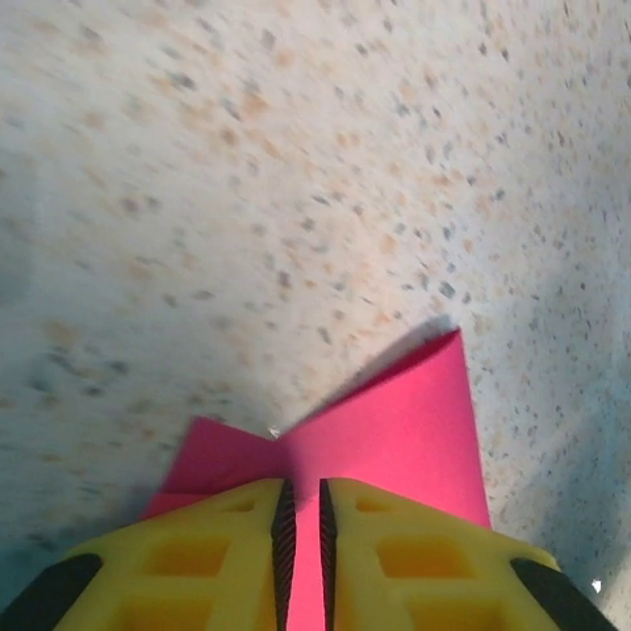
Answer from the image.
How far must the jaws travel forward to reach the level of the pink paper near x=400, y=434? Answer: Approx. 0.021 metres.
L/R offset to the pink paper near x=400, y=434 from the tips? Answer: Right by 0.021 metres.
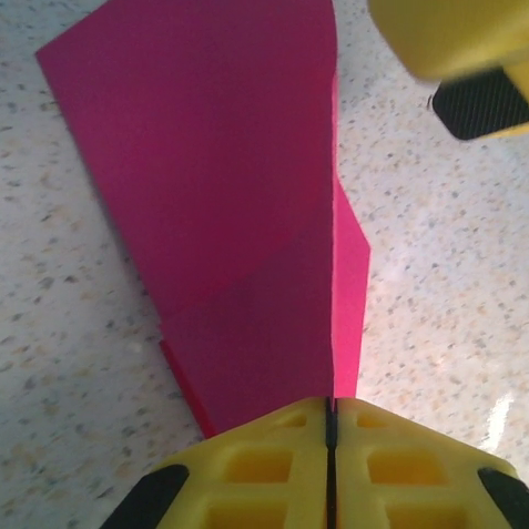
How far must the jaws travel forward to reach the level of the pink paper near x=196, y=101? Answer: Approx. 0.092 metres.
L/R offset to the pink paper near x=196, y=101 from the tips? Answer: Left by 0.048 metres.
